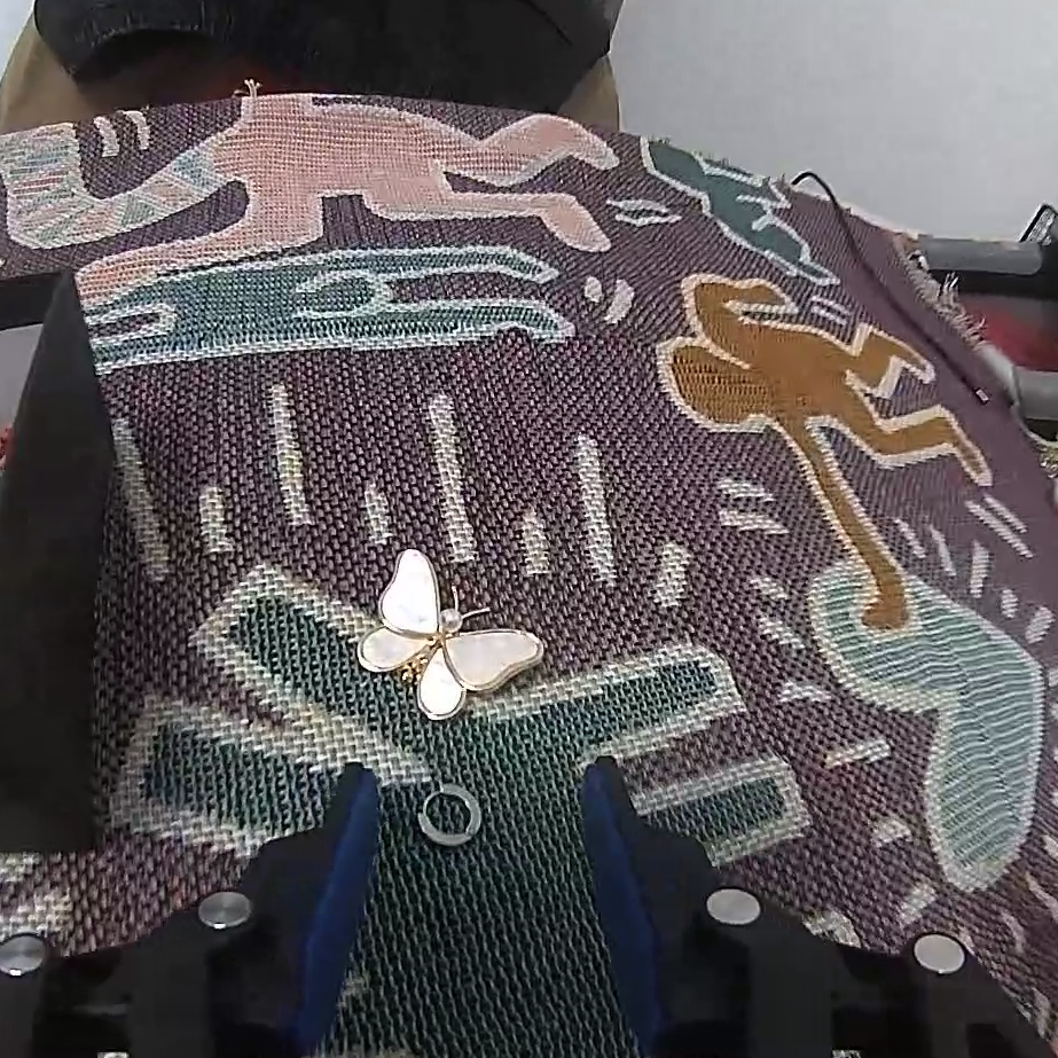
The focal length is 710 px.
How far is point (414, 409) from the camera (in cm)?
20.8
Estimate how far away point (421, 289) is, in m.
0.243
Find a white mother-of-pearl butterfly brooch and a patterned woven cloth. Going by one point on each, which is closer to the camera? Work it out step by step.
White mother-of-pearl butterfly brooch: pixel (422, 640), depth ≈ 16.2 cm
Patterned woven cloth: pixel (626, 381), depth ≈ 23.5 cm
Comparison: 16.2 < 23.5
Closer: white mother-of-pearl butterfly brooch
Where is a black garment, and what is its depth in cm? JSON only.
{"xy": [358, 4], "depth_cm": 39.0}
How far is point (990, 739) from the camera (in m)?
0.184
